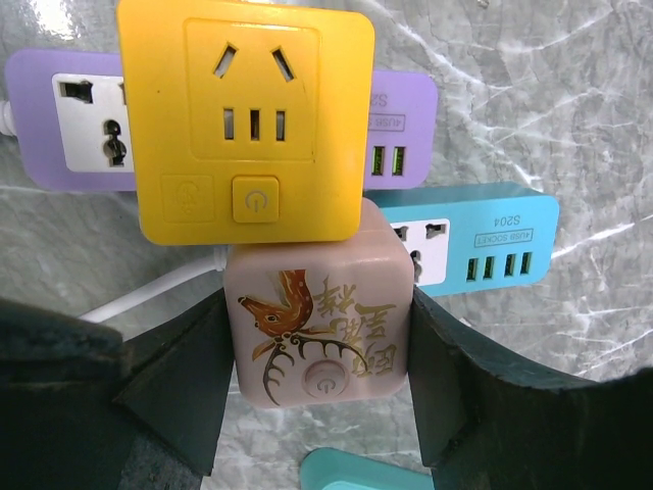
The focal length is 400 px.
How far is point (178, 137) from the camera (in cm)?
9.0
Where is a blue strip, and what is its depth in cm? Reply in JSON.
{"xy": [490, 240], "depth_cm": 18.5}
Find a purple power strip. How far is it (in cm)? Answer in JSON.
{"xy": [61, 123], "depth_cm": 13.3}
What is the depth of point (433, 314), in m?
0.11
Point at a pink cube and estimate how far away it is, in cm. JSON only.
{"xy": [318, 317], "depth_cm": 11.5}
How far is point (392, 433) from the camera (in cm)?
26.1
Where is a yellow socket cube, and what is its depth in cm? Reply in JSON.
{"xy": [246, 116], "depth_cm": 9.1}
